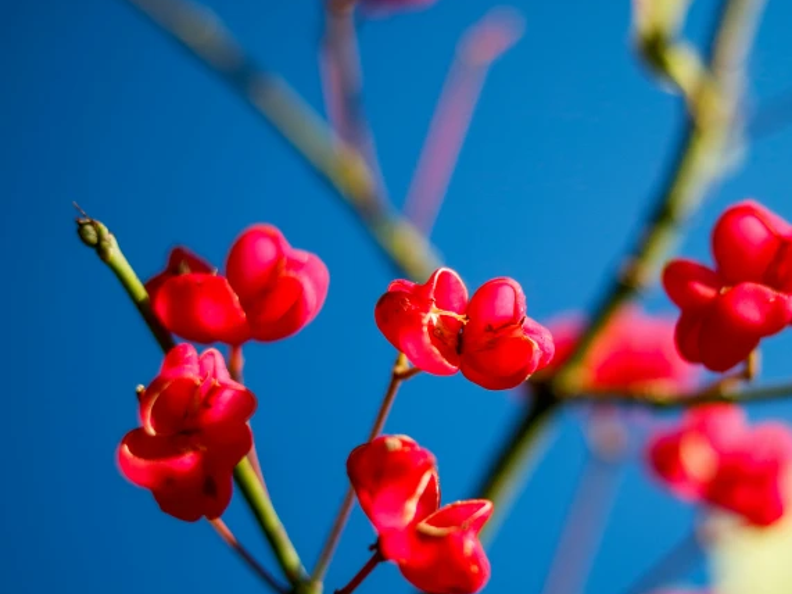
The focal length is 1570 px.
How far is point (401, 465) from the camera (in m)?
0.111
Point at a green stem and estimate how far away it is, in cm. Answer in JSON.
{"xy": [738, 393], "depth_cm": 14.7}
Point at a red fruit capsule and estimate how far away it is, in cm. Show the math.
Location: (419, 516)
Opposite edges: (365, 444), (475, 591)
Size in pixels = √((475 − 365)² + (591 − 444)²) = 184 px
Physical size ≈ 1.3 cm
Distance = focal length × physical size / size in pixels = 1570 × 1.3 / 184 = 11.1 cm
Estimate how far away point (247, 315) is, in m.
0.121
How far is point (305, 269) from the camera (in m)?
0.122
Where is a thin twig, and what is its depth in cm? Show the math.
Location: (348, 496)
Opposite edges: (315, 579), (404, 357)
Size in pixels = √((404 − 315)² + (579 − 357)²) = 239 px
Physical size ≈ 1.8 cm
Distance = focal length × physical size / size in pixels = 1570 × 1.8 / 239 = 11.8 cm
